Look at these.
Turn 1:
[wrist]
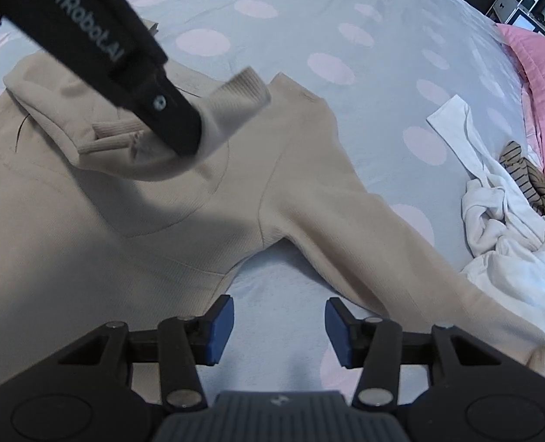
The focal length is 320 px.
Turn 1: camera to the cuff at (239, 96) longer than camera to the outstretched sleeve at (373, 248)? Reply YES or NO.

NO

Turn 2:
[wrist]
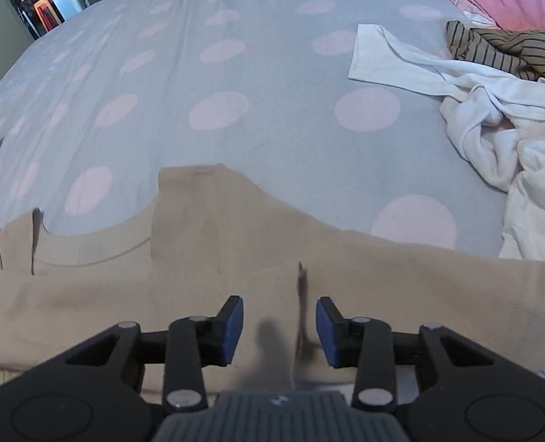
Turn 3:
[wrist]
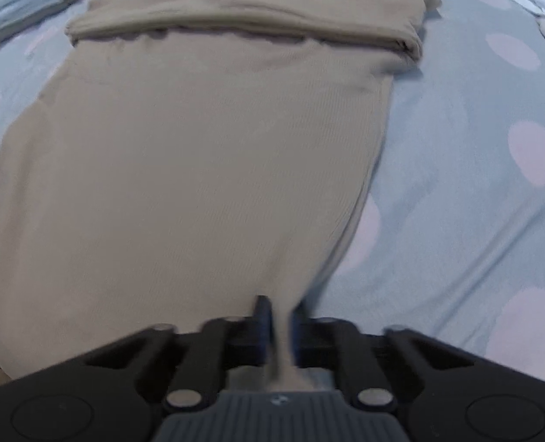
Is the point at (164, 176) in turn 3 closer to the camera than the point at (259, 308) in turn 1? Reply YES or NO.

YES

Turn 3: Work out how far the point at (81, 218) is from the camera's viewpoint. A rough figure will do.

8 in

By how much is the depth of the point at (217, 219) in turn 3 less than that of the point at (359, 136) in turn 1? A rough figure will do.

7 in

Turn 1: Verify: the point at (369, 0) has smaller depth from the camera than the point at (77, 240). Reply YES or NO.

NO

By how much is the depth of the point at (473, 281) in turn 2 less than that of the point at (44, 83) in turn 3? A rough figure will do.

6 in

